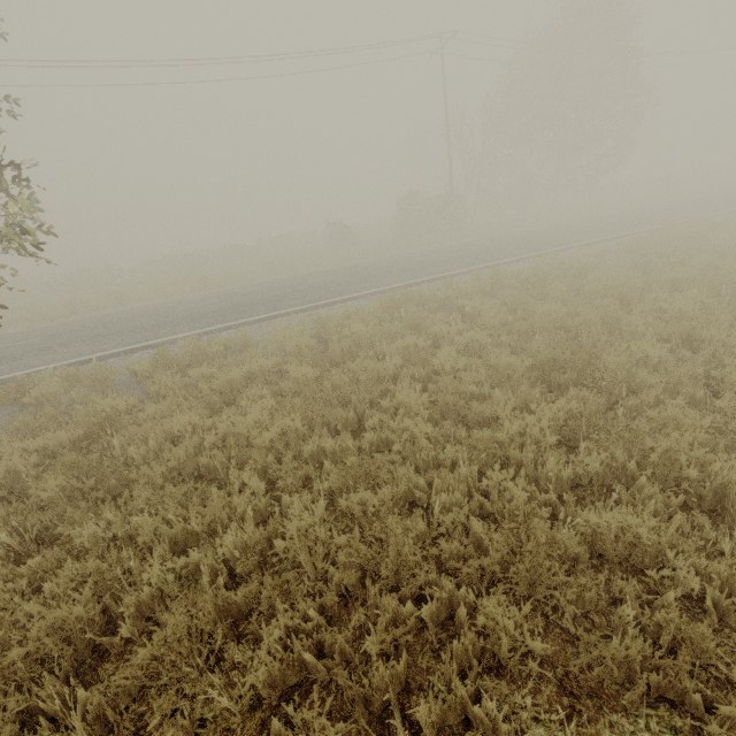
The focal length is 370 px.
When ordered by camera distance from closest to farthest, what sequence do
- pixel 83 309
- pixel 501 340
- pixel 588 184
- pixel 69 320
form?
pixel 501 340 < pixel 69 320 < pixel 83 309 < pixel 588 184

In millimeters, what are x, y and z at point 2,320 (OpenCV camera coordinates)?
(-16480, -2154, 16609)

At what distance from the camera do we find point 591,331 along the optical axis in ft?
20.5

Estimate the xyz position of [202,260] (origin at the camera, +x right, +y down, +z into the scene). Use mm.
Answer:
(-12570, -8190, 28031)

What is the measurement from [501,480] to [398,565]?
143cm

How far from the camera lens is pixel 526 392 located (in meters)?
4.89

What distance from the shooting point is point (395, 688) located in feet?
7.90

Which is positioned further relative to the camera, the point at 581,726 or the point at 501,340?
the point at 501,340

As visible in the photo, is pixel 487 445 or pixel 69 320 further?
pixel 69 320

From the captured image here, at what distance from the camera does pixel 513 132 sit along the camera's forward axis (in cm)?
3017

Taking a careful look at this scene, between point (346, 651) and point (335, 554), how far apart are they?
871mm

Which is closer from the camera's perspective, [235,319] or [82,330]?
[235,319]

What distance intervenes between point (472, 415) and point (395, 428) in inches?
45.1

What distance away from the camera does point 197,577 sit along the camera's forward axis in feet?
11.5

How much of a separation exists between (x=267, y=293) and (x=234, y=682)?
12.8 metres

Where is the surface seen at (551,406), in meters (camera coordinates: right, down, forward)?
(2.15, 0.45, 4.32)

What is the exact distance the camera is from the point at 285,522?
3.18 m

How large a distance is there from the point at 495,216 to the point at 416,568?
34.9 meters

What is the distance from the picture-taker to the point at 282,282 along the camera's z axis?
53.1 feet

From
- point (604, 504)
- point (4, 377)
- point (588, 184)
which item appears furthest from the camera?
point (588, 184)

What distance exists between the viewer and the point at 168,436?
5383 millimetres

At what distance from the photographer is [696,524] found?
3.31 metres
